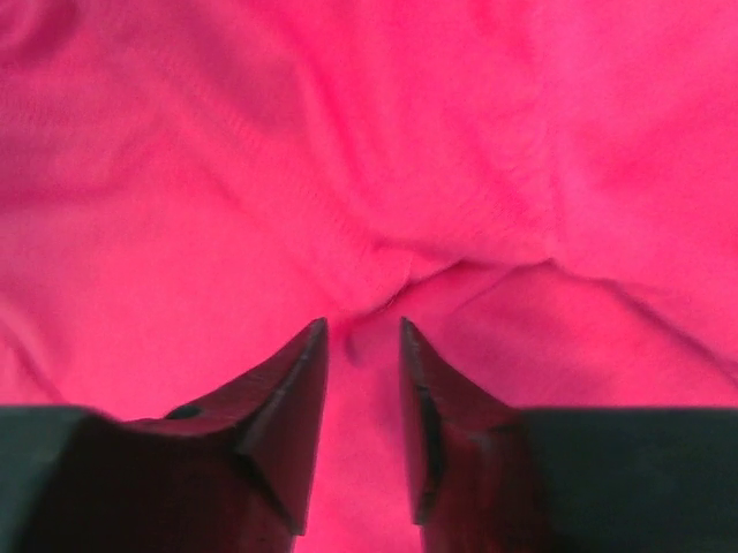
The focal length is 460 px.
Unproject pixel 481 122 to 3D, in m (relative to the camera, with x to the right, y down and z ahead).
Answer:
(0.032, -0.048, 0.142)

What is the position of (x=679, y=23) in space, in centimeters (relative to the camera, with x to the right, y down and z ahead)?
(8.3, -6.9, 12.3)

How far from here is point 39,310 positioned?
0.190m

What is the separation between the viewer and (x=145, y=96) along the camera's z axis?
16.0cm

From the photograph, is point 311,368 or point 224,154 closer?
point 311,368

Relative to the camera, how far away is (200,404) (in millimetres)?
80

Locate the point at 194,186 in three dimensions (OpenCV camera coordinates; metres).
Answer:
(-0.068, -0.032, 0.166)

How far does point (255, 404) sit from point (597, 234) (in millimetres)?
115

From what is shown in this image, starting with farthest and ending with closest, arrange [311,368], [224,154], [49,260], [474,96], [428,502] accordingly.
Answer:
[49,260], [224,154], [474,96], [311,368], [428,502]

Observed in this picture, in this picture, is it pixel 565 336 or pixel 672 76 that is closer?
pixel 672 76

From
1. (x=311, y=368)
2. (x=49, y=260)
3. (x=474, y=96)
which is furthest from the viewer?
(x=49, y=260)

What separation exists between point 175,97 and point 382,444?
0.491 ft

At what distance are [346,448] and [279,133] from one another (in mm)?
123

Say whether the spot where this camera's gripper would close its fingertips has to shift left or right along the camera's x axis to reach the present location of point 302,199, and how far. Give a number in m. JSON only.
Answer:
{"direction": "left", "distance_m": 0.021}

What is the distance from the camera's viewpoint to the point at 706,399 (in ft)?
0.509

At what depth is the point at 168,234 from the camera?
0.173m

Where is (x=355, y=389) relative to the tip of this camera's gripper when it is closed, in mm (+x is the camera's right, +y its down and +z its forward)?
(-3, 26, 26)

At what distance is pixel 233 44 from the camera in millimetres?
149

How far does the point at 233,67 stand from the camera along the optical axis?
152 millimetres

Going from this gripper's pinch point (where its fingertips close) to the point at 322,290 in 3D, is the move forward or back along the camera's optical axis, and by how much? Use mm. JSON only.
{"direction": "forward", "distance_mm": 19}

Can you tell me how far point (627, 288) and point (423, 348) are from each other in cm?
7.7

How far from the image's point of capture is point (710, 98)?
0.128 m

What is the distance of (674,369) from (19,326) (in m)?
0.259

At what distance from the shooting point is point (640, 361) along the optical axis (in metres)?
0.155

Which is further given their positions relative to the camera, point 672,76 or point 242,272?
point 242,272

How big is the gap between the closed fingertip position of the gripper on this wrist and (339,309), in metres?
0.022

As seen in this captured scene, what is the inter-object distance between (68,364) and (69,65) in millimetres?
122
